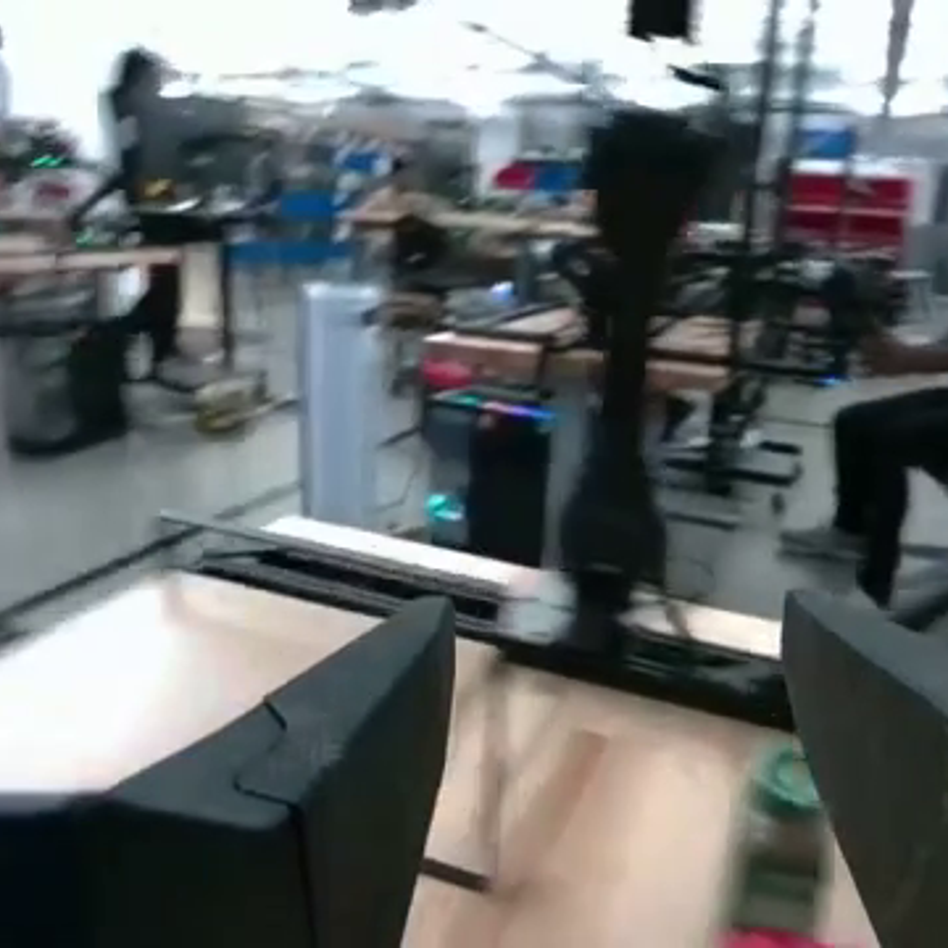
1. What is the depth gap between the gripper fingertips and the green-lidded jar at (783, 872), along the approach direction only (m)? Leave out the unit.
0.227
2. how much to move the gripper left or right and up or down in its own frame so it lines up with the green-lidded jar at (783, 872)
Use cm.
right 10.5, then down 26.5
